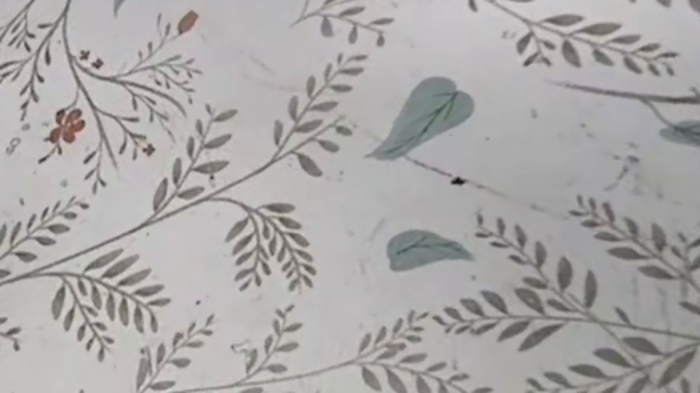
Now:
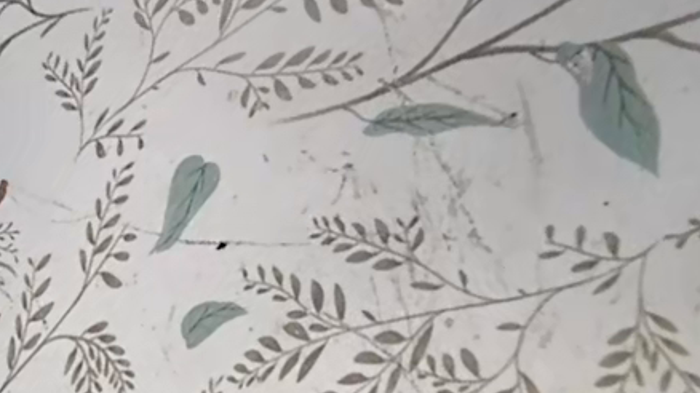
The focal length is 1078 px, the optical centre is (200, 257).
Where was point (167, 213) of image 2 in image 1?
[396, 123]
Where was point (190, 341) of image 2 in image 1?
[396, 263]
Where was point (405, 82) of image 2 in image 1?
out of view
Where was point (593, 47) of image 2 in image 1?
out of view
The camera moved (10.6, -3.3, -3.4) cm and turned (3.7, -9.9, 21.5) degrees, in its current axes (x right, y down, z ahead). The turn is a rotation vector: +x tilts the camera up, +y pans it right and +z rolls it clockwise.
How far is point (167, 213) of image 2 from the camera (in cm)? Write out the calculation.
Same point in image 1: (396, 123)
Lens distortion: small, but non-square pixels can throw off triangulation
Depth by eye ≈ 33.6 cm
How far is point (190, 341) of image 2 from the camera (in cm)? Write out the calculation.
Same point in image 1: (396, 263)
Lens distortion: small
With the camera's turn undone = (396, 263) rotated by (-3.7, 9.9, -21.5) degrees = (593, 222)
Parallax in x = 593 - 190 = 403 px
Pixels from centre = 593 - 200 = 393 px
Depth = (focal length * move right - pixels from centre * move ahead) / parallax = (1078 * 10.6 - 393 * (-3.4)) / 403 = (11426.8 - (-1336.2)) / 403 = 12763 / 403 = 31.7 cm
